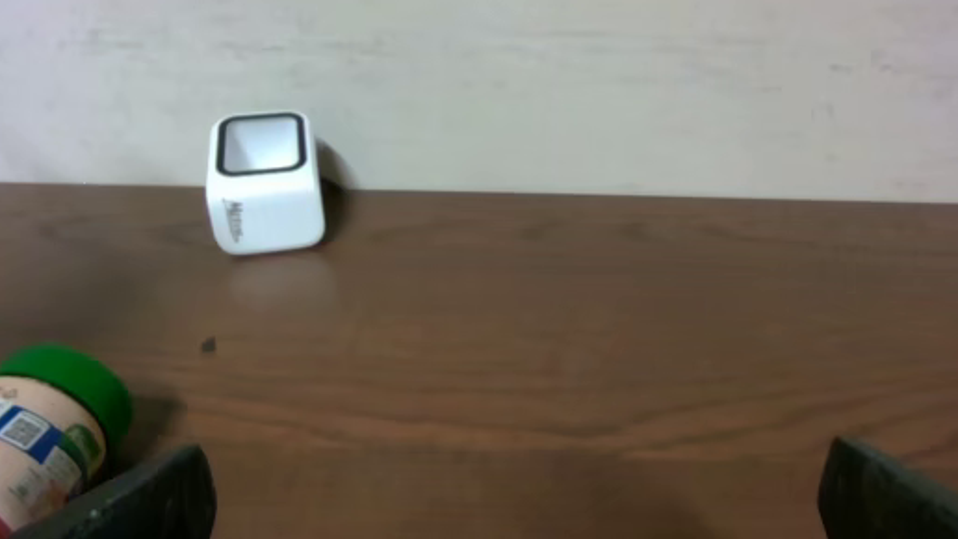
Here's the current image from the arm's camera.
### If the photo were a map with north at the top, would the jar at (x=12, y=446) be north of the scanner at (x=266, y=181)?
no

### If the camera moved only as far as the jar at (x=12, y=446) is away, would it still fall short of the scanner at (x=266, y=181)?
yes

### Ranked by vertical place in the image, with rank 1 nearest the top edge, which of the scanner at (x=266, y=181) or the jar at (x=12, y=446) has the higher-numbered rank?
the jar

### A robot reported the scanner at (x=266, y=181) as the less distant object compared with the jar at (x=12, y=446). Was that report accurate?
no

